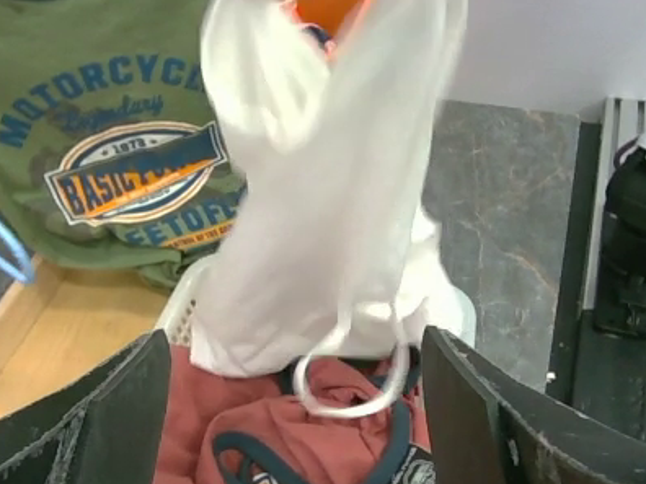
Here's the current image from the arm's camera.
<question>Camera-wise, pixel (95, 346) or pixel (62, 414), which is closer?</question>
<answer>pixel (62, 414)</answer>
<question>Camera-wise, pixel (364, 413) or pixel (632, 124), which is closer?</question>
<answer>pixel (364, 413)</answer>
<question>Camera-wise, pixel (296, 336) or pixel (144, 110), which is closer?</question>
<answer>pixel (296, 336)</answer>
